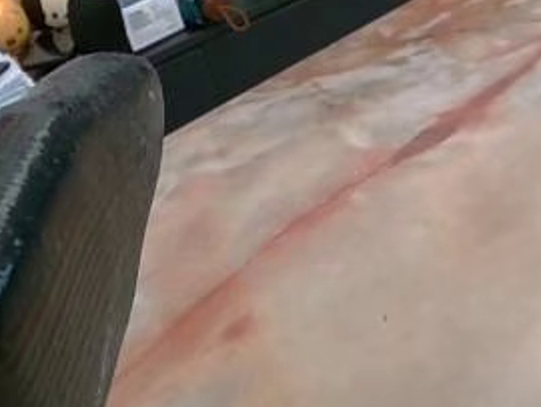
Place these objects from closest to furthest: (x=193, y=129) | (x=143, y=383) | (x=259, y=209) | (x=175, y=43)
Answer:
(x=143, y=383)
(x=259, y=209)
(x=193, y=129)
(x=175, y=43)

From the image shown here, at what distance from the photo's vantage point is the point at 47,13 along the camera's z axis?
4.211ft

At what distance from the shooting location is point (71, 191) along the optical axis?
70mm

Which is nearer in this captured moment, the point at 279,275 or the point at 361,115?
the point at 279,275

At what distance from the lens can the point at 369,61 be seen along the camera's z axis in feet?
1.515

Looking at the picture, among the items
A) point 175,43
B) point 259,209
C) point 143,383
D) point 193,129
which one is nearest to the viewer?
point 143,383

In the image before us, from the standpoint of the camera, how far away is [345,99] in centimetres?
42.6

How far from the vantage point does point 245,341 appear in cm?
28.6

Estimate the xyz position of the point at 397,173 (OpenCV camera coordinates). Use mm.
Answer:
(54, -13, 345)

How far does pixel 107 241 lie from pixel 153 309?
0.800ft

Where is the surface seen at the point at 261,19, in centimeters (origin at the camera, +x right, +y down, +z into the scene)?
(-1.4, -25.8, 111.6)

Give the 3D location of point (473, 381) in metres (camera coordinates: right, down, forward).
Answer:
(0.058, 0.051, 0.236)

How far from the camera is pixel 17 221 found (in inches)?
2.52

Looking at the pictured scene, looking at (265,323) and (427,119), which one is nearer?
(265,323)

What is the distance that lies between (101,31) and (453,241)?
2.903 feet

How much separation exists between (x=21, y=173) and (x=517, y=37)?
0.394 metres

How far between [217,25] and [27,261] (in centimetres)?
107.1

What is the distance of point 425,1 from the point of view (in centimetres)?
51.7

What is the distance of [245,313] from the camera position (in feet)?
0.979

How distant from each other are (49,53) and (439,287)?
3.548 ft

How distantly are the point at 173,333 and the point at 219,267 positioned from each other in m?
0.037

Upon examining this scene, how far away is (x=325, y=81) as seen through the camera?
0.457 metres

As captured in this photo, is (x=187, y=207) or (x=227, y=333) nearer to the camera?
(x=227, y=333)
